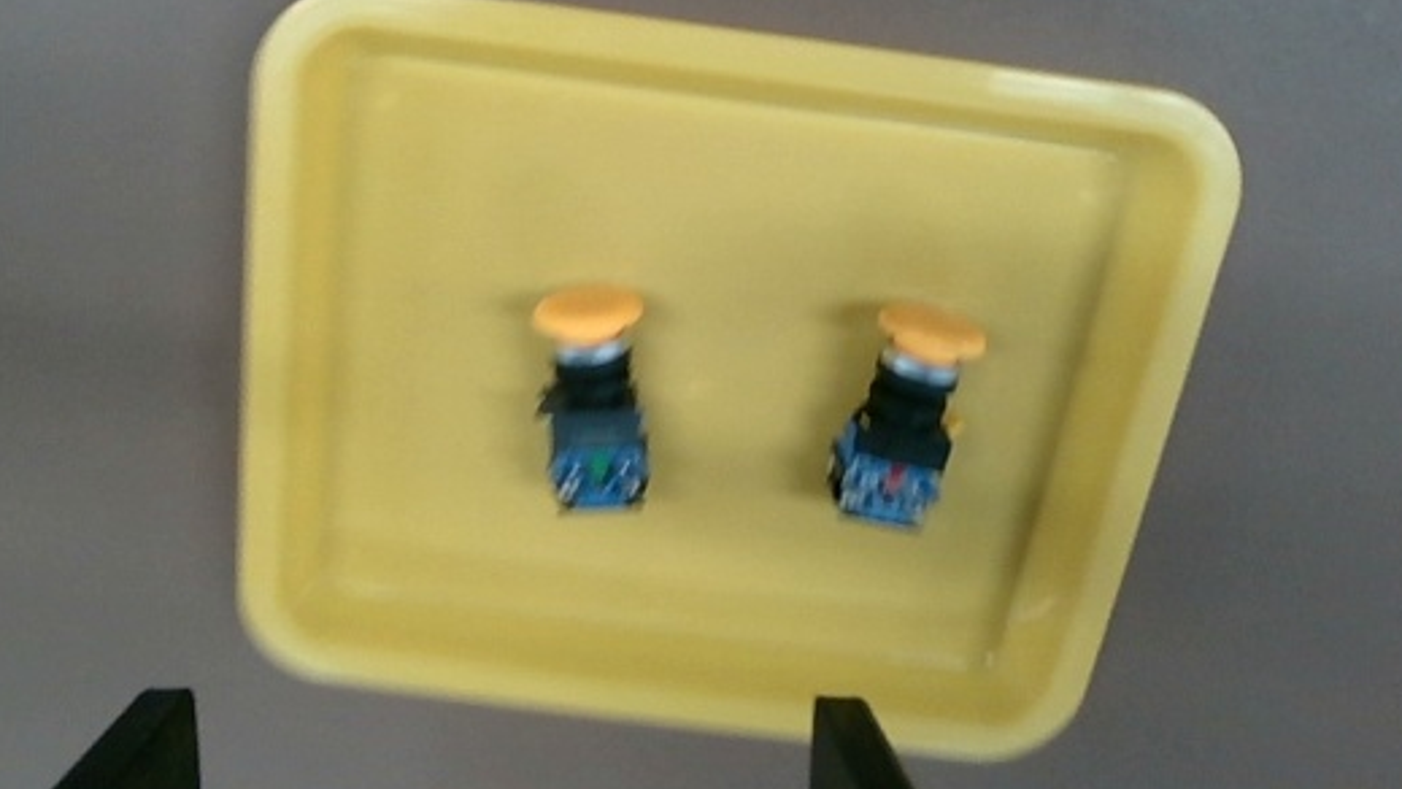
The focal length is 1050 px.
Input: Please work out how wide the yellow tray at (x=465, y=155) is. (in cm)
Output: It measures about 33.0 centimetres.
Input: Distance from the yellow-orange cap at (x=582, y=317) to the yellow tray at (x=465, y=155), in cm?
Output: Somewhere around 7.5 centimetres.
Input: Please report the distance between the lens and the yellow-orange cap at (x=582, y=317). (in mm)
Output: 366 millimetres or so.
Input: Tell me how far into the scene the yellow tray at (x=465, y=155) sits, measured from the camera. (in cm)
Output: Looks like 38.2 centimetres.
